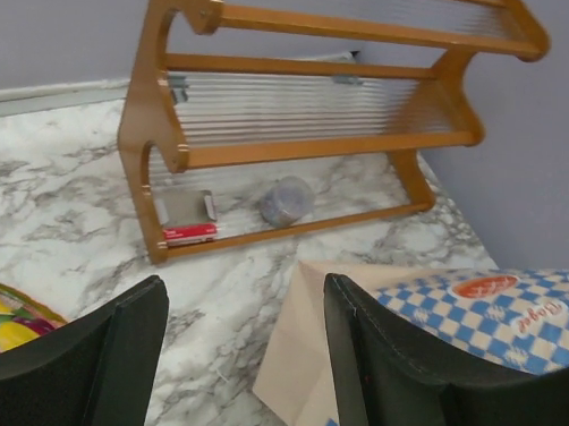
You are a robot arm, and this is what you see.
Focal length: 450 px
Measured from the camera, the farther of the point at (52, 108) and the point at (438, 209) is the point at (438, 209).
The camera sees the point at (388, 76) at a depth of 0.67 m.
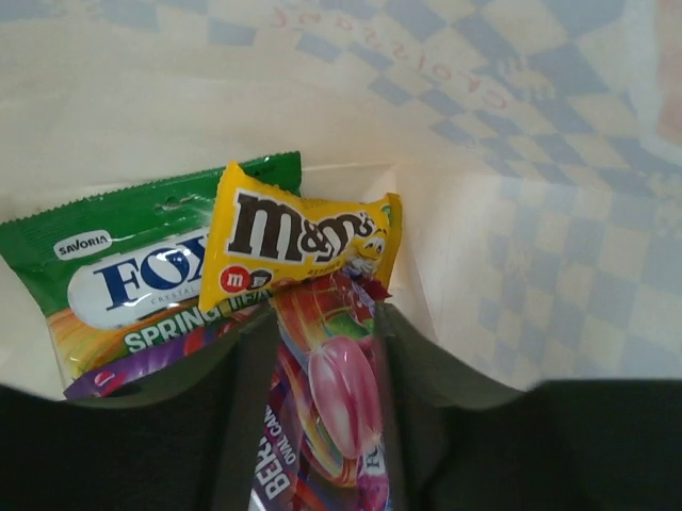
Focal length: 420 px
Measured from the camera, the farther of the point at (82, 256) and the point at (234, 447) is the point at (82, 256).
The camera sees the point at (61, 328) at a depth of 0.18 m.
